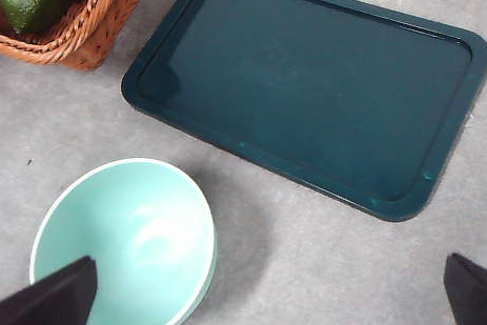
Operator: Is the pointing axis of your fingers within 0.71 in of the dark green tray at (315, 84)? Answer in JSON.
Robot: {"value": false}
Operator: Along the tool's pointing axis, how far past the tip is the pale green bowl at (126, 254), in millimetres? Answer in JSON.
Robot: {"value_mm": 191}
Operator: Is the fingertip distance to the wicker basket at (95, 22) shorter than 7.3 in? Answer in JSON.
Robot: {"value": false}
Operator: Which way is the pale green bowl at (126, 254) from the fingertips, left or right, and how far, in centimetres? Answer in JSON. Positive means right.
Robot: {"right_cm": -10.4}
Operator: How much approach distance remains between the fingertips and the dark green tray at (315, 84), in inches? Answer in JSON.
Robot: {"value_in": 10.4}
